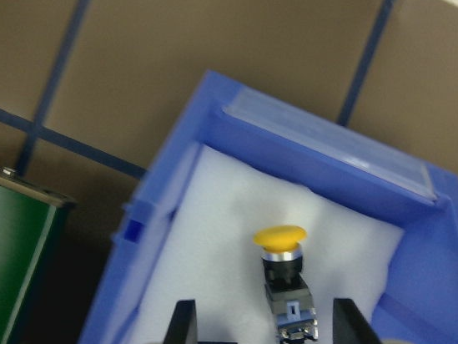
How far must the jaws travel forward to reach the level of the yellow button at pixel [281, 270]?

109 millimeters

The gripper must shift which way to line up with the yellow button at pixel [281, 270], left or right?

right

